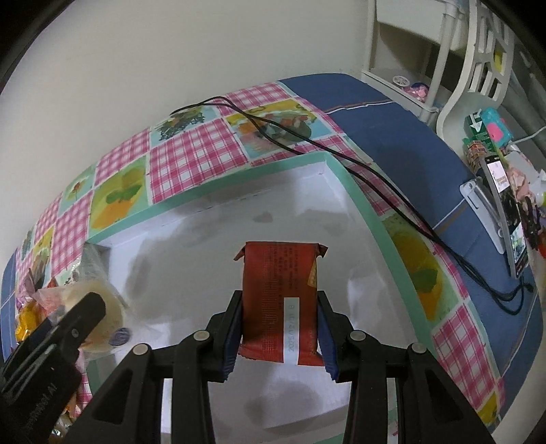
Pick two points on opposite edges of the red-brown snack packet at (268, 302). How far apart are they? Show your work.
Physical size ≈ 3.8 cm
Endpoints: (242, 302), (316, 304)
Apparent size = sqrt((316 - 242)^2 + (304 - 302)^2) = 74 px
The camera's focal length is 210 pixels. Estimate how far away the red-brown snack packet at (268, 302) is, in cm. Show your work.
Depth = focal length * physical size / apparent size = 210 * 3.8 / 74 = 10.8 cm
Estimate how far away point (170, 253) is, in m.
0.182
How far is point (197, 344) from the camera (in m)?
0.070
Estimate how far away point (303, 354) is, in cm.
9.5
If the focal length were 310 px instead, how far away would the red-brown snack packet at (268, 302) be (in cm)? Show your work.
Depth = focal length * physical size / apparent size = 310 * 3.8 / 74 = 15.9 cm
